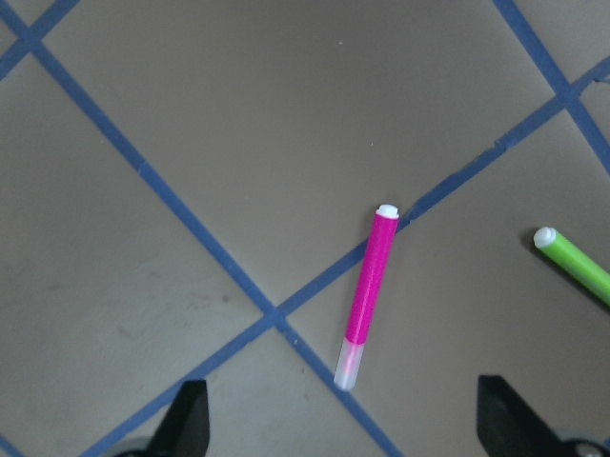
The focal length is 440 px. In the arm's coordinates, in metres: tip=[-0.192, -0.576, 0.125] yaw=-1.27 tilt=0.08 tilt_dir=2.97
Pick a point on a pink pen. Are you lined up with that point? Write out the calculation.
Pink pen: pixel (386, 216)
Spot straight below the gripper: (332, 275)
Offset right in the image: about 0.035 m
Offset up in the image: about 0.041 m
Image right, in the arm's axes = (cos(yaw), sin(yaw)) = (cos(-1.27), sin(-1.27)) = (0.296, -0.955)
Image up, in the arm's axes = (-sin(yaw), cos(yaw)) = (0.955, 0.296)
Move = offset right * image right + offset up * image up = 0.035 * (0.296, -0.955) + 0.041 * (0.955, 0.296) = (0.050, -0.021) m
New position = tip + move = (-0.192, -0.576) + (0.050, -0.021) = (-0.142, -0.597) m
Length of the move = sqrt(0.050^2 + (-0.021)^2) = 0.054 m
Lined up (within 0.02 m)? 0.054 >= 0.02, so no
